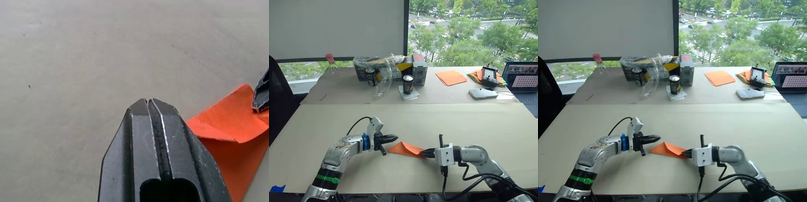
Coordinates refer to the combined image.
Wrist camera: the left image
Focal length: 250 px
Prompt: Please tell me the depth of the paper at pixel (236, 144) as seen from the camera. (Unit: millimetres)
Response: 148 millimetres.

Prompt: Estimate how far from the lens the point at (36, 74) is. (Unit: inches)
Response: 5.5 inches.

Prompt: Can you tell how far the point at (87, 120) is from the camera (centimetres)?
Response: 13.5 centimetres.

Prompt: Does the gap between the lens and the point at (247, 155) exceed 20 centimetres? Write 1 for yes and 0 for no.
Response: 0

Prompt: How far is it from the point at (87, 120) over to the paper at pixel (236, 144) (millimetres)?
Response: 87 millimetres.

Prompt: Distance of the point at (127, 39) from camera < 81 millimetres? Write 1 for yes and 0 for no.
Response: 0

